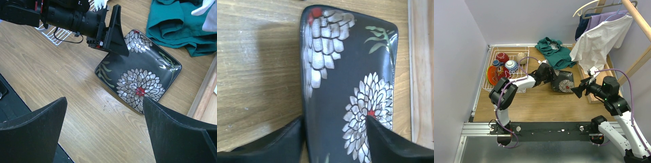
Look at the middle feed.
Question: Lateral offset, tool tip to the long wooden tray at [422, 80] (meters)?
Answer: right 0.16

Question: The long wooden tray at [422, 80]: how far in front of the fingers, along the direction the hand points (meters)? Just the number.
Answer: 0.15

